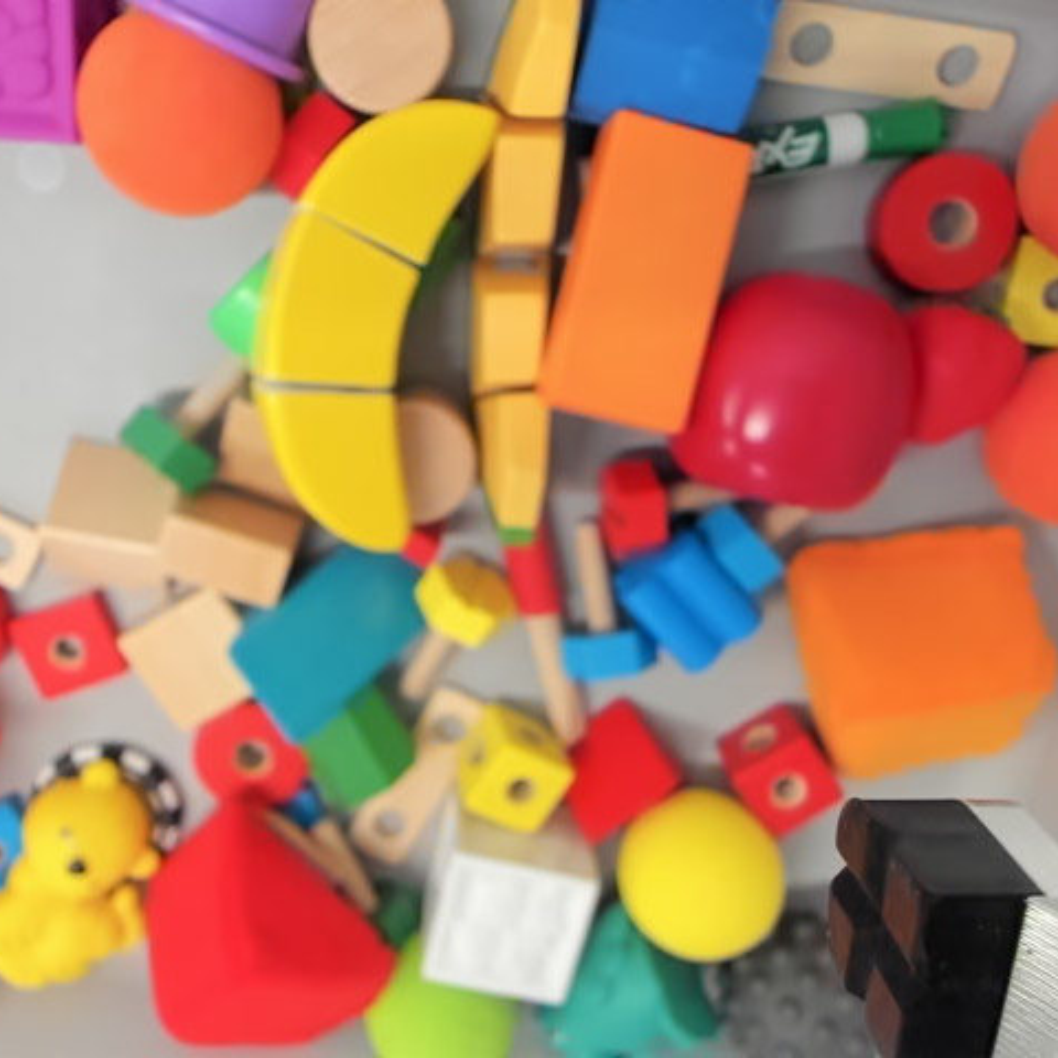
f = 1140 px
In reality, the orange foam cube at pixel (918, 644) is eighty-two millimetres wide.
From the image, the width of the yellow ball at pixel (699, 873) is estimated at fifty-eight millimetres.
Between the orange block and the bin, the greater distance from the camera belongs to the bin.
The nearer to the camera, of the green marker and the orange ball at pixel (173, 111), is the orange ball.
